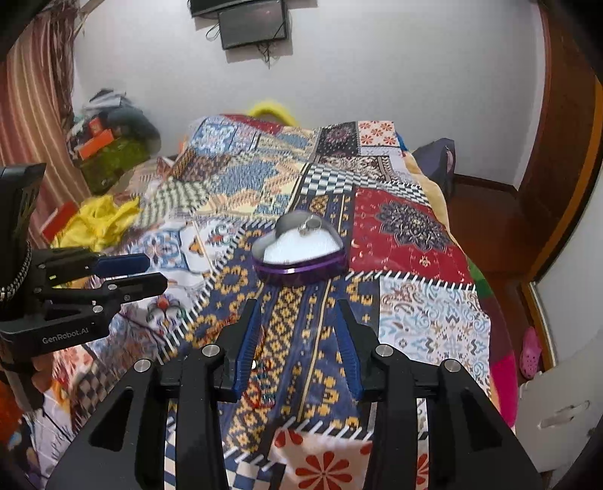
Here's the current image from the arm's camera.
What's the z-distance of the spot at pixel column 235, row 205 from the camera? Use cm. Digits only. 37.1
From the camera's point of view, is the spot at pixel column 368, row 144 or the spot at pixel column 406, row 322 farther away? spot at pixel column 368, row 144
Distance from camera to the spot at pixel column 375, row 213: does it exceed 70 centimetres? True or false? False
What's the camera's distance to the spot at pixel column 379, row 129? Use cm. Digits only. 67.1
